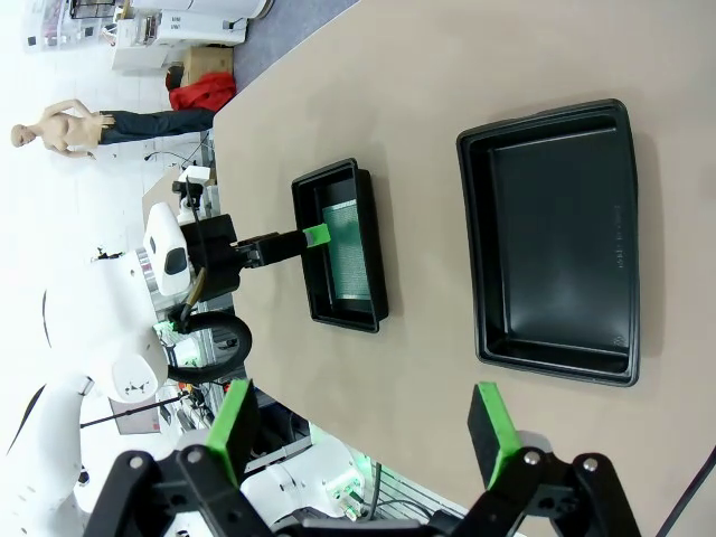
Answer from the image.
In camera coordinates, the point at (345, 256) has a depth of 496 mm.
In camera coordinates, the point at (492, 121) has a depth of 303 mm.
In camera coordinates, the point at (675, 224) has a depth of 205 mm.
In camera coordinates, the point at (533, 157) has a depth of 282 mm.
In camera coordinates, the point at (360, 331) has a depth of 501 mm.
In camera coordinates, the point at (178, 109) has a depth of 2657 mm.
